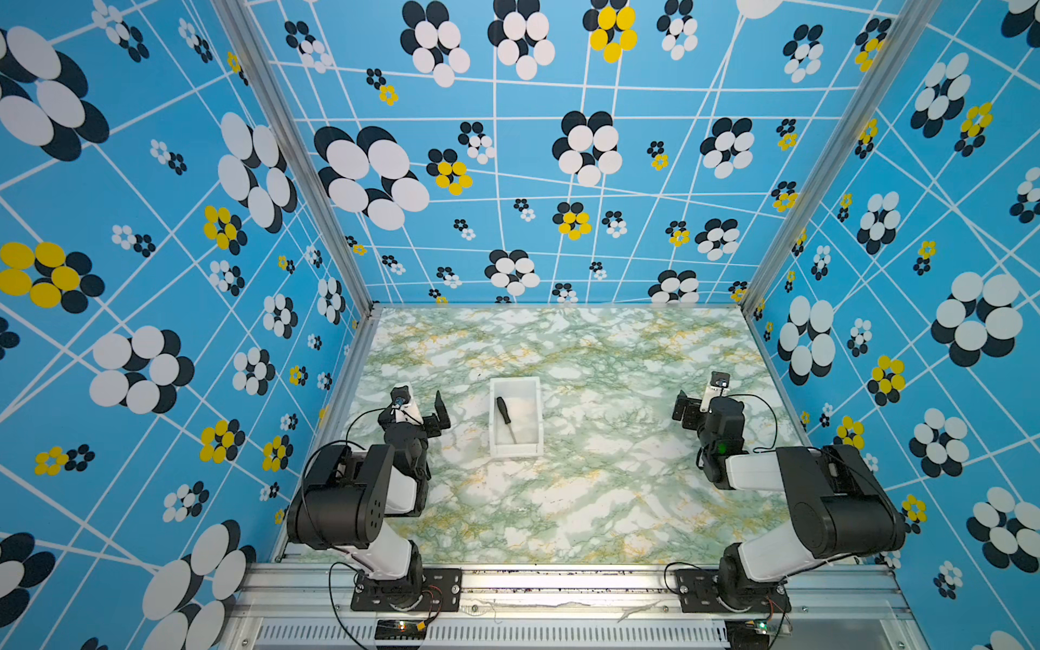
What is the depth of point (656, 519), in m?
0.836
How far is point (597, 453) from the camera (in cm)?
92.6
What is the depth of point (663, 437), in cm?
95.2
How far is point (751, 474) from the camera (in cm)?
63.1
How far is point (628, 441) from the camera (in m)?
0.945
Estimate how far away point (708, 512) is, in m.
0.846
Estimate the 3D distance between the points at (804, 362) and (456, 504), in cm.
90.2
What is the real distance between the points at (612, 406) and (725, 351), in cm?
37.5
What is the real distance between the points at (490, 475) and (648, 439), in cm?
38.0
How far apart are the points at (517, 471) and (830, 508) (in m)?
0.593
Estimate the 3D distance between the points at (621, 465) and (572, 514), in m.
0.159
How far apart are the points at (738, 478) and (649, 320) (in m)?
0.603
